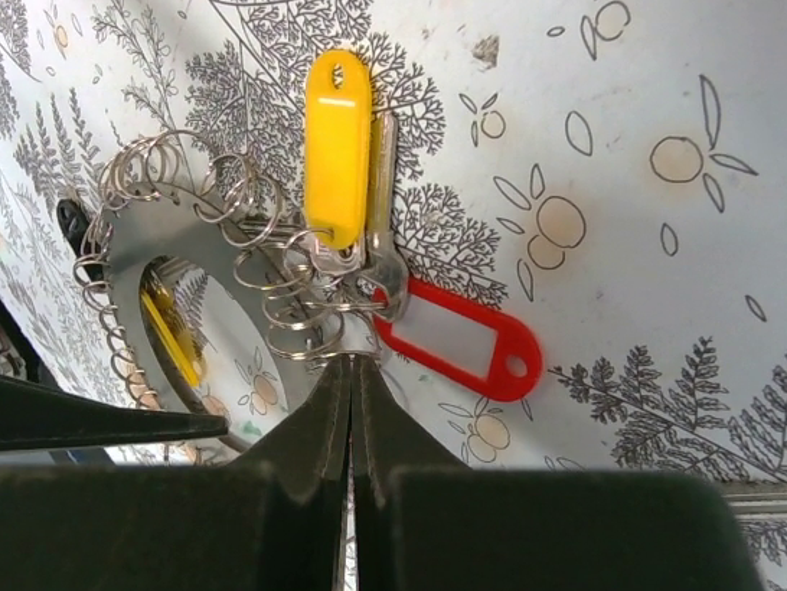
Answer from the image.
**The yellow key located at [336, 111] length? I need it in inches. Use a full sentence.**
The maximum extent of the yellow key located at [336, 111] is roughly 1.9 inches.

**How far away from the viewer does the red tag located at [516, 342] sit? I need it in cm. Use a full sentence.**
Looking through the camera, the red tag located at [516, 342] is about 13.1 centimetres away.

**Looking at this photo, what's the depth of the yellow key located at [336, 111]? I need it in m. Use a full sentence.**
The yellow key located at [336, 111] has a depth from the camera of 0.136 metres.

